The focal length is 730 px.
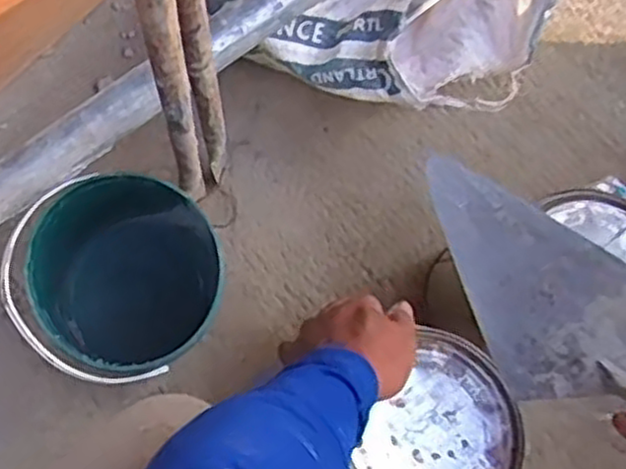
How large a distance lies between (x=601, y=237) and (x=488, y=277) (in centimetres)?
11.8

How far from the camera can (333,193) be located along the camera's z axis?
87.7cm

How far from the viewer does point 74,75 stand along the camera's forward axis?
2.769 ft

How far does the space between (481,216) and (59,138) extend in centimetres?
37.1

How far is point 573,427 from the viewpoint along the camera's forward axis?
0.86 m

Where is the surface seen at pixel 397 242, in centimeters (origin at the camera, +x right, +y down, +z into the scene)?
(9.3, 0.8, 88.1)

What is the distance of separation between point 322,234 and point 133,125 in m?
0.30

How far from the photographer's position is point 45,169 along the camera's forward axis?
0.61 meters

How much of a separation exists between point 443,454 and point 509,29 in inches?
19.93

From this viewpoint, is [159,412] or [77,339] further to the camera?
[77,339]

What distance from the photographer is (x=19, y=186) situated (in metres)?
0.60

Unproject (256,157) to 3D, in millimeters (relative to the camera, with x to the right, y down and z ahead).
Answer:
(-68, -92, 859)

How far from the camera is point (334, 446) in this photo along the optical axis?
44.9 centimetres

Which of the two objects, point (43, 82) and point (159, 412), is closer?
point (159, 412)

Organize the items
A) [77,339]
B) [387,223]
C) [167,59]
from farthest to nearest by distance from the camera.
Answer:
[387,223]
[77,339]
[167,59]

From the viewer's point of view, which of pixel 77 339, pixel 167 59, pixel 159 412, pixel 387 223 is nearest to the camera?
pixel 167 59

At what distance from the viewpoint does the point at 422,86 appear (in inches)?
34.21

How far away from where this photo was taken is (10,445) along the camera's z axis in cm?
76.9

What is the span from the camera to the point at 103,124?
627 mm

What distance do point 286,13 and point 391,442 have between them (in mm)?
389

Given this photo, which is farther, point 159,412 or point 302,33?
point 302,33

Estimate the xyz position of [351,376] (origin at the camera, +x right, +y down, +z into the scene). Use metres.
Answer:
(0.024, 0.098, 0.527)

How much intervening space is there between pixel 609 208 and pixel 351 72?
26.8 cm
